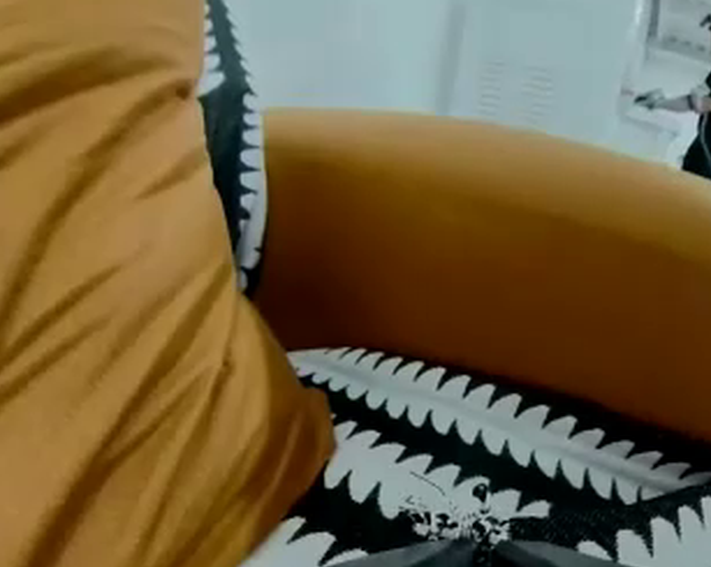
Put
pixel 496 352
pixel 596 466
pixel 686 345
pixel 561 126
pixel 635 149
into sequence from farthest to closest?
pixel 635 149 > pixel 561 126 > pixel 496 352 > pixel 596 466 > pixel 686 345

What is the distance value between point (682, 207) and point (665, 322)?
59 mm

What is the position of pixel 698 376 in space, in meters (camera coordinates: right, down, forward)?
(0.170, 0.039, 0.117)

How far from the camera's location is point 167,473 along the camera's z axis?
121mm

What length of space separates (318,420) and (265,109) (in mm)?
272

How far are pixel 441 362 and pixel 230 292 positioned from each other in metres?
0.137

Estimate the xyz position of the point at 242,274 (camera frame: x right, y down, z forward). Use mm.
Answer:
(-94, -9, 308)

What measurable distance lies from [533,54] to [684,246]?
0.547m

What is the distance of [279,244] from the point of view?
0.300 m

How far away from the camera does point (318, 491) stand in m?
0.161

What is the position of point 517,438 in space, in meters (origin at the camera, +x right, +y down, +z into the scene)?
(0.091, 0.089, 0.174)

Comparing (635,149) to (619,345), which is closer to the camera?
(619,345)

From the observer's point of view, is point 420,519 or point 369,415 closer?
point 420,519

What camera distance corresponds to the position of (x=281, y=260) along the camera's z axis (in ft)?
0.993

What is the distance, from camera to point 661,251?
0.123m

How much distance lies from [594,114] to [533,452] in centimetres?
55.1

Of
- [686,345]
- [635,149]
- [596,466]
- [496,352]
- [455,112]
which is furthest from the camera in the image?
[635,149]

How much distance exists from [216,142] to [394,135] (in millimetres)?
134

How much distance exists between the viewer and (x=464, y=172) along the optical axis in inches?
7.56

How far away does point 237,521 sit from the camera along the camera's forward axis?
13.3 cm

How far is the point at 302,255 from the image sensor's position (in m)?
0.286

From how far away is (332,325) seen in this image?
287mm

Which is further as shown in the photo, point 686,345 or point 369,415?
point 369,415
